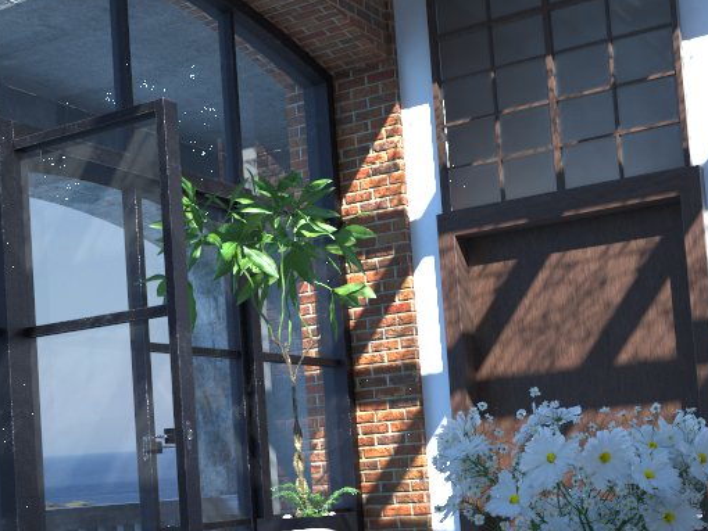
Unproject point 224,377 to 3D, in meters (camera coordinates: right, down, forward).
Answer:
(-0.64, 0.55, 6.00)

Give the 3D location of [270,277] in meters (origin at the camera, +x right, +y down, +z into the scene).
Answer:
(-0.42, 0.06, 6.20)

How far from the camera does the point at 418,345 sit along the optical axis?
683cm

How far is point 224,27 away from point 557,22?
5.66ft

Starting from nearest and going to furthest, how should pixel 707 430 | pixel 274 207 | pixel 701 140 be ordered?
pixel 707 430
pixel 274 207
pixel 701 140

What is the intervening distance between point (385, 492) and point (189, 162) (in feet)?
7.05

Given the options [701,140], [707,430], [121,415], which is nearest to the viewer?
[707,430]

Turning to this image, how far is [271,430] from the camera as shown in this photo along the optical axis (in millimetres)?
6287

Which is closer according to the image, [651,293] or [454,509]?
[454,509]

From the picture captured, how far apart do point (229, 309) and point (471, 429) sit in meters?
4.87

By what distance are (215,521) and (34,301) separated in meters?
1.56

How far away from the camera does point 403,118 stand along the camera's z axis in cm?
705

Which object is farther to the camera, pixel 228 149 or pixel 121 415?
pixel 228 149

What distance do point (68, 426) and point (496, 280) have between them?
2855mm

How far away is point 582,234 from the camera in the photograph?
6.51m

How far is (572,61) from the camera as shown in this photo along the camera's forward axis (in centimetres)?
654

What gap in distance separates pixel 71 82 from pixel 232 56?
127 centimetres

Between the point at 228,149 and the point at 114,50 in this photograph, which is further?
the point at 228,149

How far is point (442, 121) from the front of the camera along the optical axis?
22.6 ft

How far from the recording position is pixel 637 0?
6.41 metres

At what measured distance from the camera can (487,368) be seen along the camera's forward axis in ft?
21.9

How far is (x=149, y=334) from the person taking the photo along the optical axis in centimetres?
447

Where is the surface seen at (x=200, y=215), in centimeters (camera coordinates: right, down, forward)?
(-65, -21, 523)
